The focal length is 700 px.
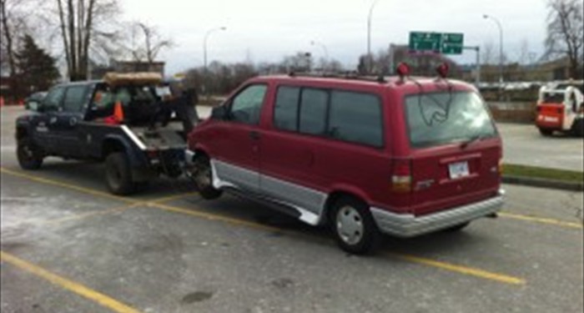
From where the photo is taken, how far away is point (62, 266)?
6.80 meters

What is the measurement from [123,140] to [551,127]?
57.9 ft

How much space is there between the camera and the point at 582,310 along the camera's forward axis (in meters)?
5.42

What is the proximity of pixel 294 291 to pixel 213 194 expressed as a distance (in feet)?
11.3

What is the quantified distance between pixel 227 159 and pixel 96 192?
3415mm

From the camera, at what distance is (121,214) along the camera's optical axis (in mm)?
9203

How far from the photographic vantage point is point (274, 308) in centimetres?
546

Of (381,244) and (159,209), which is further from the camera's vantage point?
(159,209)

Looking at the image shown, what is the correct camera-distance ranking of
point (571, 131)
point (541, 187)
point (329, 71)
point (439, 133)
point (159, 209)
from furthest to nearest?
point (571, 131) > point (541, 187) > point (159, 209) > point (329, 71) > point (439, 133)

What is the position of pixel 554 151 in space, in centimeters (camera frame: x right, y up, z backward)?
(692, 13, -1850)

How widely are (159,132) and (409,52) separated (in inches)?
1162

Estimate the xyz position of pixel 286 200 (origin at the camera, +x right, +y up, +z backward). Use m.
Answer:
(-0.06, -0.47, -7.54)

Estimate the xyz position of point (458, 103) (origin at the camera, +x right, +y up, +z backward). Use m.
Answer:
(1.65, 0.52, -6.93)

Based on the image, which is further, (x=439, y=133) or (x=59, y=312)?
(x=439, y=133)

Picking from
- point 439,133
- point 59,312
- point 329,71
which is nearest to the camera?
point 59,312

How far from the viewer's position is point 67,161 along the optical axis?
1495 cm

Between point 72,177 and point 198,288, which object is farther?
point 72,177

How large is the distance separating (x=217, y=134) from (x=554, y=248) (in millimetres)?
4040

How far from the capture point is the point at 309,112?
23.7 feet

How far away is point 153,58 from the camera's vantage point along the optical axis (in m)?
49.3

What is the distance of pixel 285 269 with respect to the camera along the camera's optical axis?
6.49 m

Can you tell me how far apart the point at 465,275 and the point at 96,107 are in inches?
276

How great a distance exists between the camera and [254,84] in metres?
8.12
